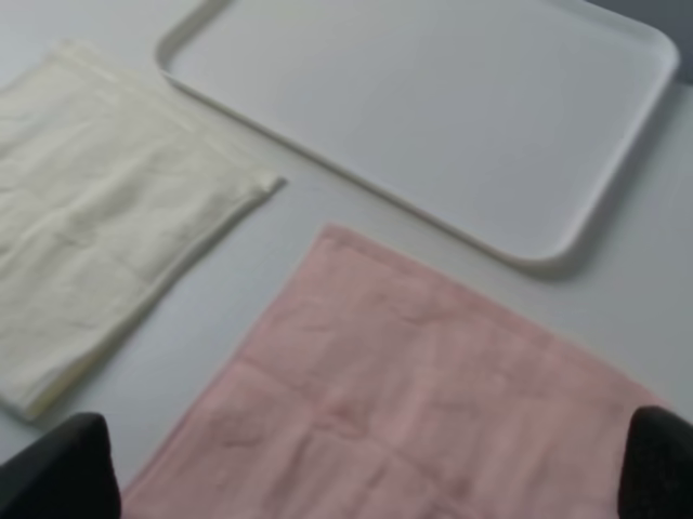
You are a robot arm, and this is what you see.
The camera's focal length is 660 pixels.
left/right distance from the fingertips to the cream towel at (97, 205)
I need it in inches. Probably 6.6 in to the left.
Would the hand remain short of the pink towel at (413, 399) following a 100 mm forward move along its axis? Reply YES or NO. YES
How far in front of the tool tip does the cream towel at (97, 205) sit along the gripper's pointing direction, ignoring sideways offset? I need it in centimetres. About 34.6 cm.
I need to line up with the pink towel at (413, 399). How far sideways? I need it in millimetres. Should be 42 mm to the right.
